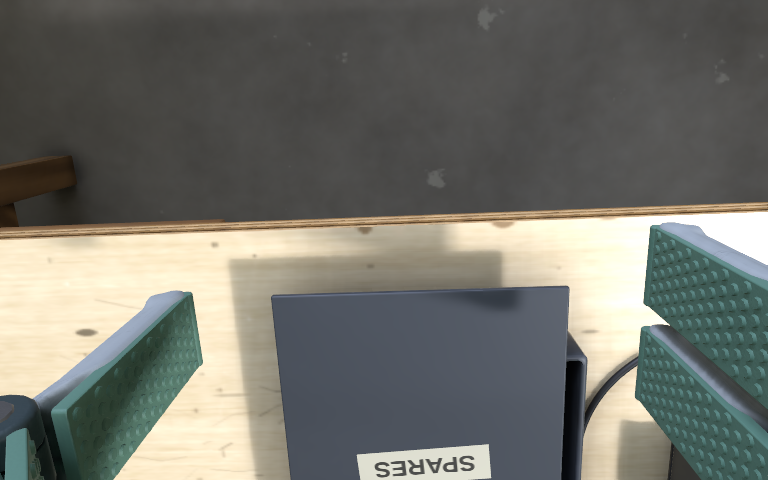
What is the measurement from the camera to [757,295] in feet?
0.394

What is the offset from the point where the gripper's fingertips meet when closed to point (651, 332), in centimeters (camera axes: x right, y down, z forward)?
(7.4, 0.0, 0.0)

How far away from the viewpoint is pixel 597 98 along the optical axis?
96.1cm

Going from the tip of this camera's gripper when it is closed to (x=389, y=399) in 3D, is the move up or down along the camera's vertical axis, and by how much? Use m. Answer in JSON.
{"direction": "down", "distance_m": 0.042}

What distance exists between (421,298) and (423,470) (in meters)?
0.084

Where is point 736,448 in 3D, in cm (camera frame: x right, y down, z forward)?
(8.3, 4.9, 13.0)

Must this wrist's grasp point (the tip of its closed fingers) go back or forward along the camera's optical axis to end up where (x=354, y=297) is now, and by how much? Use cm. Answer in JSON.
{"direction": "forward", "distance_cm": 5.7}

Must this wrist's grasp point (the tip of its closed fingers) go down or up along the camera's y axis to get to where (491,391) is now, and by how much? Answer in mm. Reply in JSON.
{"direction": "down", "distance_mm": 37}

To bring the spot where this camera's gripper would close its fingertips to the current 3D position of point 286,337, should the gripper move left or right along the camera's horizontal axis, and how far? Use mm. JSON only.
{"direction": "left", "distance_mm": 52}

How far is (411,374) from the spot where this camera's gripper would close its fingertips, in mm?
72

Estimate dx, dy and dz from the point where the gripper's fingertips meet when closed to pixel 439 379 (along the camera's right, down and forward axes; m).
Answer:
(0.014, 0.032, 0.066)

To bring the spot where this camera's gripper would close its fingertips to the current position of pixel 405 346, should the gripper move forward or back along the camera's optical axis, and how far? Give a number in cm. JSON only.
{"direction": "forward", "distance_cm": 6.2}

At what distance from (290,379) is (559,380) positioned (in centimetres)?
11.7

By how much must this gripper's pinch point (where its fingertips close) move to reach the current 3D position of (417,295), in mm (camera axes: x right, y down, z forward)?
(4, -6, 56)

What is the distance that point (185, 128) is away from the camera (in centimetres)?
100.1

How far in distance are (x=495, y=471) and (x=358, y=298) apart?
0.104 m

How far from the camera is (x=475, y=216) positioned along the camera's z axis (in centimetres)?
25.9

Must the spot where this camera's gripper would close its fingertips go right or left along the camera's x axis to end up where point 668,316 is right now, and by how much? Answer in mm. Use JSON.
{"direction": "right", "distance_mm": 73}

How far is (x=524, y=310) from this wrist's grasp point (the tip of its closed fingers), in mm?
74

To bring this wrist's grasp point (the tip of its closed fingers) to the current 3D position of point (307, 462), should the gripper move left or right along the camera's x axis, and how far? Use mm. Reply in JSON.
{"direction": "left", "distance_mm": 46}
